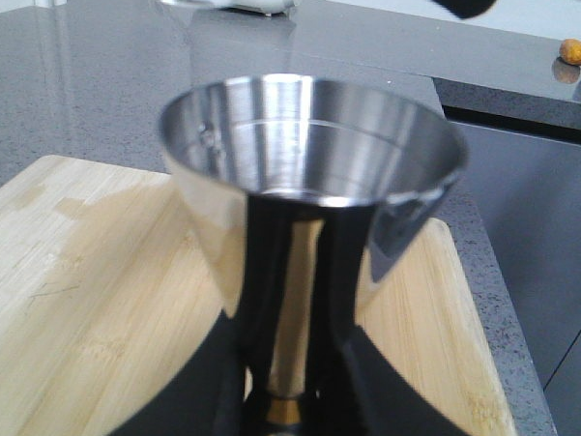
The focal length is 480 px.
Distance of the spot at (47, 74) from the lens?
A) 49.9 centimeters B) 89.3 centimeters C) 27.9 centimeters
A) 49.9 centimeters

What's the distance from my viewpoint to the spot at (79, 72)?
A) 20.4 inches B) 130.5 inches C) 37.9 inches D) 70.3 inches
A) 20.4 inches

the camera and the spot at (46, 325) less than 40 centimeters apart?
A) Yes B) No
A) Yes

